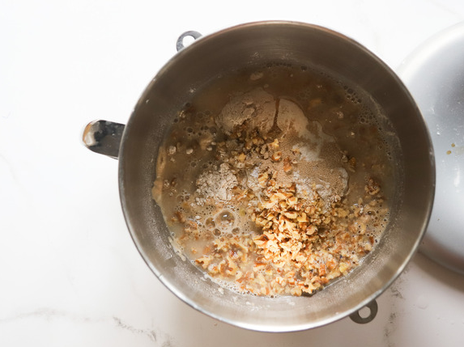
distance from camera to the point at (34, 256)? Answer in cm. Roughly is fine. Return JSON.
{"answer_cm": 45}
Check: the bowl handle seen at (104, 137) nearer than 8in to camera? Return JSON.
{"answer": false}
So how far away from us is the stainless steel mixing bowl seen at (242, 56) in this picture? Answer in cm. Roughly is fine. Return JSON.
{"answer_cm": 44}
